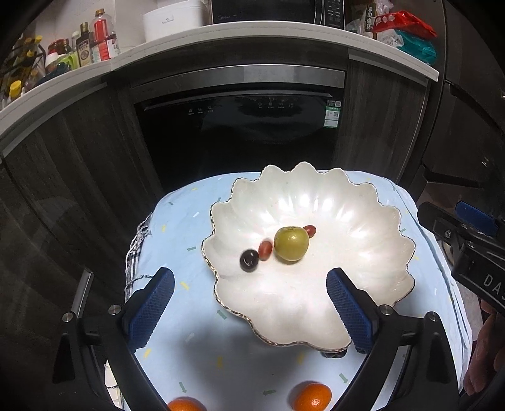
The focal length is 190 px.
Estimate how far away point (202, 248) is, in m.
0.204
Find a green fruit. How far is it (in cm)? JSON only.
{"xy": [290, 240], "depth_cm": 23.7}
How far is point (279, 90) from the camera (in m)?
0.409
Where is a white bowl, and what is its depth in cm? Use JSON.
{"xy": [284, 301], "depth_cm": 21.9}
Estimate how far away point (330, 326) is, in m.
0.180
